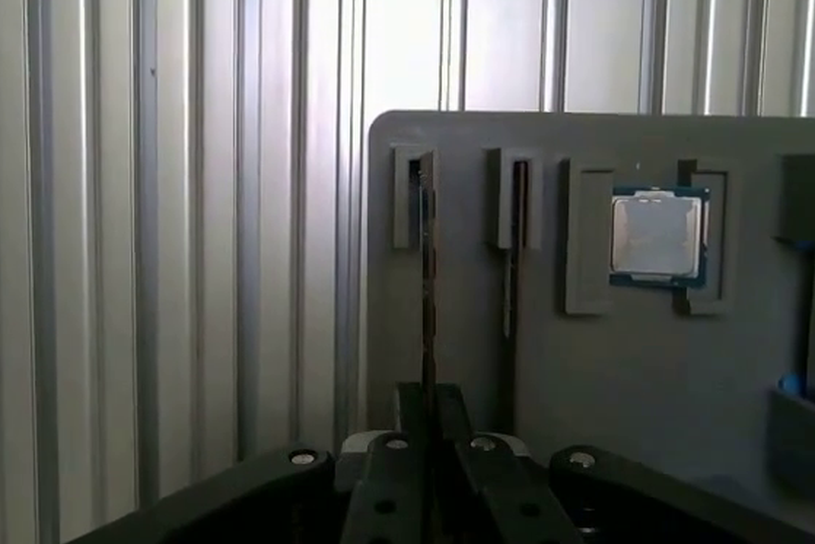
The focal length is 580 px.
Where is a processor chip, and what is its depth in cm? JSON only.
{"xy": [658, 223], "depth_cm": 21.1}
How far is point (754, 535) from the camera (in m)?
0.08
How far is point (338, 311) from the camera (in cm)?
22.6
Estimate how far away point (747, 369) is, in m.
0.23
